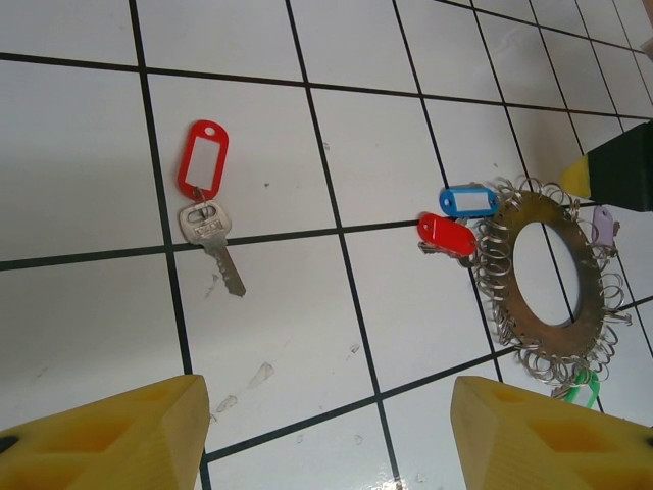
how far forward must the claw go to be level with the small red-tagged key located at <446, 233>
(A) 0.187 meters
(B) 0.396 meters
(A)

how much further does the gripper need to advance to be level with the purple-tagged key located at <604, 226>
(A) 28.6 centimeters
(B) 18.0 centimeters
(A)

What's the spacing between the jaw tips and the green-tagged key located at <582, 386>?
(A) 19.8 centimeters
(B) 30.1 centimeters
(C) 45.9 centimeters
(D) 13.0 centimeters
(B)

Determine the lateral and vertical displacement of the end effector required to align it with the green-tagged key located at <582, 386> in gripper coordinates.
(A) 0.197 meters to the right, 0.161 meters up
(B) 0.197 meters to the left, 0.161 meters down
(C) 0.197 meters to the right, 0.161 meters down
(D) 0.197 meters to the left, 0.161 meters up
(C)

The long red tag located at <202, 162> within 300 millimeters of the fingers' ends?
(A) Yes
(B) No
(A)

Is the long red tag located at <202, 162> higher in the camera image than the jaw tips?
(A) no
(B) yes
(B)

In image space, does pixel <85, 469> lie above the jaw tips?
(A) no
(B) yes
(A)

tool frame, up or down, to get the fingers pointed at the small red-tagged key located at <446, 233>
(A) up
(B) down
(B)

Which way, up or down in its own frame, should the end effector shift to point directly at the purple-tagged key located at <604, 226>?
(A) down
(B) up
(A)

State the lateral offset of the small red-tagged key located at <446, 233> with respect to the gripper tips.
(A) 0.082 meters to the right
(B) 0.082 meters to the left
(A)

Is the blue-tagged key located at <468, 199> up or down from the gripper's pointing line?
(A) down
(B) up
(A)

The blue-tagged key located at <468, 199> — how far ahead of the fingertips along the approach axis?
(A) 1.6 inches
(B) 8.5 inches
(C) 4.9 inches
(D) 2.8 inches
(B)

